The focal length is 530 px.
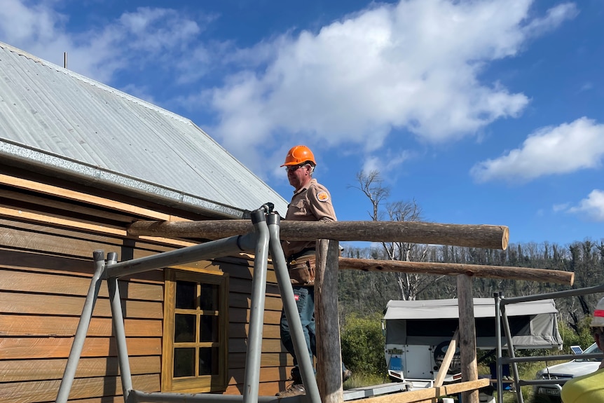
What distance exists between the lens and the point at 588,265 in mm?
41094

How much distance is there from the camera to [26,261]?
3867mm

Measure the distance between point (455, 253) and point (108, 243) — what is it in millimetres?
42564

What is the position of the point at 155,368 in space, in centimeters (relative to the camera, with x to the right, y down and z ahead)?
(-129, 146, 466)

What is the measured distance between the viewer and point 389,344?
52.2 feet

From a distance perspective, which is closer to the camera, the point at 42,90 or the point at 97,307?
the point at 97,307

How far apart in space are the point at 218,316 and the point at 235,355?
0.46 meters

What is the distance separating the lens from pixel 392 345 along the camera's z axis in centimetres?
1578

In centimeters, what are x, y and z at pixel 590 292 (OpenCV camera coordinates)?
(229, 72, 422)

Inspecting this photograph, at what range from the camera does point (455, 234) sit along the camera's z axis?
9.25 ft

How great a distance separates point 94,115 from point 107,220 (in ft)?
5.73

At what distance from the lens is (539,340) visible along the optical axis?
13836 millimetres

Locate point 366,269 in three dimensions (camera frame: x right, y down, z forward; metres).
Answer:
(0.67, 0.71, 5.51)

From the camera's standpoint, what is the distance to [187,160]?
624cm

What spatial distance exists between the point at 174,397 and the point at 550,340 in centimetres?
1316

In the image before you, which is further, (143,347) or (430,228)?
(143,347)

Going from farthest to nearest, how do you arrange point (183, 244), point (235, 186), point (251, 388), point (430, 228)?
point (235, 186)
point (183, 244)
point (430, 228)
point (251, 388)

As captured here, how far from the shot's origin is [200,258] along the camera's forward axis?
2.68 meters

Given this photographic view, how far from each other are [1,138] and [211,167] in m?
3.36

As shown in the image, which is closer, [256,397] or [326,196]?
[256,397]

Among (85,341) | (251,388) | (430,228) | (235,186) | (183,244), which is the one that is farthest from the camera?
(235,186)

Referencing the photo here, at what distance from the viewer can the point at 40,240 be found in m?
3.96

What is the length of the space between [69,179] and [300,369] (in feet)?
8.43
